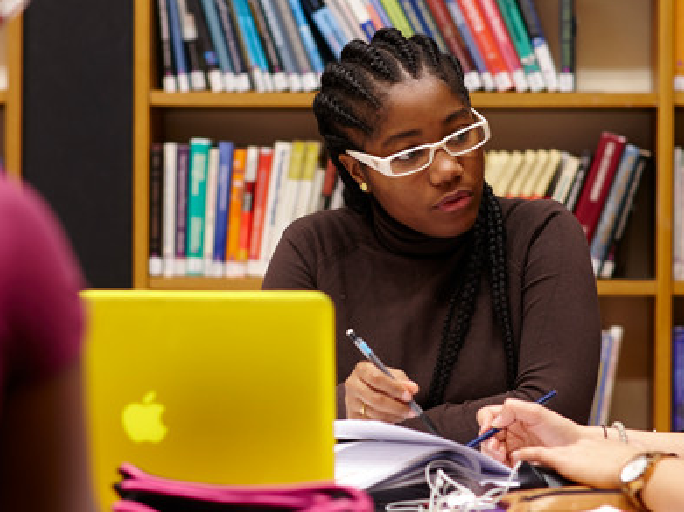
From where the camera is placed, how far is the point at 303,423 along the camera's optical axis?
125 cm

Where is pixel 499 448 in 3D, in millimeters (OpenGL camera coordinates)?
(196, -240, -1637)

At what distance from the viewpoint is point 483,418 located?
1.62 meters

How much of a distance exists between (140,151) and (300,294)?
1.92 m

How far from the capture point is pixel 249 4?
310cm

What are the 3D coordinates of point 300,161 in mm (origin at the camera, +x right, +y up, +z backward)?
(-99, 224, -3104)

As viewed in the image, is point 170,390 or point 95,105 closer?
point 170,390

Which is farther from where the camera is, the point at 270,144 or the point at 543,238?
the point at 270,144

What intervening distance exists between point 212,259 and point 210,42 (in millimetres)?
518

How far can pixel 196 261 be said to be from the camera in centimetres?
312

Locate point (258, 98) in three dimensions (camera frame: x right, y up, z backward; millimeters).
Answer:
(-197, 370, -3083)

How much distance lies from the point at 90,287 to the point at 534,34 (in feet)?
3.98

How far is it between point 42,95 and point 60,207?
0.27 metres

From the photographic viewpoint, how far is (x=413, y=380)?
2.16 metres

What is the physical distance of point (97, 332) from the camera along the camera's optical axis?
1.25 meters

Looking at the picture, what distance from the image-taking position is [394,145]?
218 cm

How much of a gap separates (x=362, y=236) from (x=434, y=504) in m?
1.01

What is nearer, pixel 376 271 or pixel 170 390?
pixel 170 390

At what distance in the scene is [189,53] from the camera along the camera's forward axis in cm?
313

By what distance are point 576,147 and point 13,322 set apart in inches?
108

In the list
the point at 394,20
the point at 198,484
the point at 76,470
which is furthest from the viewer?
the point at 394,20

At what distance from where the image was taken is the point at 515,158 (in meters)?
3.09

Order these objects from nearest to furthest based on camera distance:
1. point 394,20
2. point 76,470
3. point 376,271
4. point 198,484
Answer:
point 76,470, point 198,484, point 376,271, point 394,20
